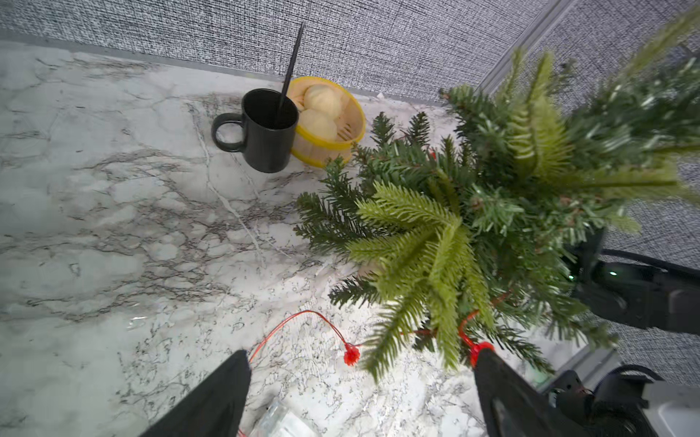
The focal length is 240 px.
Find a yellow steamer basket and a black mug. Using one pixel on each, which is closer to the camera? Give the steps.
Yellow steamer basket: at (312, 149), depth ≈ 43.2 cm
Black mug: at (268, 137), depth ≈ 35.2 cm
Comparison: 35.2 < 43.2
Answer: black mug
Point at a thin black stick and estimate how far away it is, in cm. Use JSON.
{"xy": [292, 61], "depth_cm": 35.5}
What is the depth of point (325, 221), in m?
0.269
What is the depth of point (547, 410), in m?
0.062
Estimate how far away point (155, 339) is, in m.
0.275
